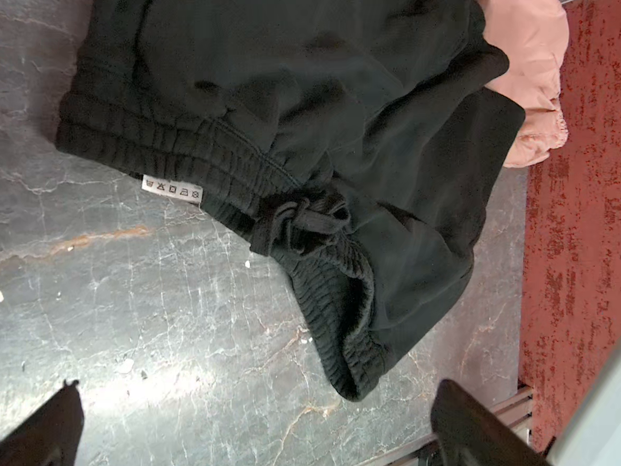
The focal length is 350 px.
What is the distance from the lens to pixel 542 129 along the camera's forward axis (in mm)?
622

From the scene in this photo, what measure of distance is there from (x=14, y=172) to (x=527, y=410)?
857 mm

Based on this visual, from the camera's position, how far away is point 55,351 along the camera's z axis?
18.0 centimetres

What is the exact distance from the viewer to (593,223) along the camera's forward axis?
2.363 ft

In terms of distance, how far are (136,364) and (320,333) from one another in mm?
158

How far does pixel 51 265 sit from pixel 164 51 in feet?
0.41

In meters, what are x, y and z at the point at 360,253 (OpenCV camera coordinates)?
(0.039, 0.015, 0.308)

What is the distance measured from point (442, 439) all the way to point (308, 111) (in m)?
0.23

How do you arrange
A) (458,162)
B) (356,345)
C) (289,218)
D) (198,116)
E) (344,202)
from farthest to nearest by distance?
1. (458,162)
2. (356,345)
3. (344,202)
4. (289,218)
5. (198,116)

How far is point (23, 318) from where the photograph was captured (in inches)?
6.60

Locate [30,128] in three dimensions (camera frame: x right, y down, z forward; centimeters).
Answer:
(-14.6, -5.1, 16.2)

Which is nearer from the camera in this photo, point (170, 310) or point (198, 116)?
point (198, 116)

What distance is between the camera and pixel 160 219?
217mm

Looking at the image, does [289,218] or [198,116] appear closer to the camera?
[198,116]

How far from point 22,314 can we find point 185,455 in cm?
13.9

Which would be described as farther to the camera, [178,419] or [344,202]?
[344,202]

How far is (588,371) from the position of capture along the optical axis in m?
0.71

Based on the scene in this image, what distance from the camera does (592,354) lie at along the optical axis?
0.71 metres

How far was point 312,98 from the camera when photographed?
28.3 centimetres

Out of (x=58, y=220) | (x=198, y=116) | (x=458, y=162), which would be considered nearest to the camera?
(x=58, y=220)

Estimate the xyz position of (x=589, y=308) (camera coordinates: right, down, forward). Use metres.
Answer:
(0.481, 0.119, 0.717)

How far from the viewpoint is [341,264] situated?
28.0cm

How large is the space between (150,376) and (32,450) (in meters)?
0.16
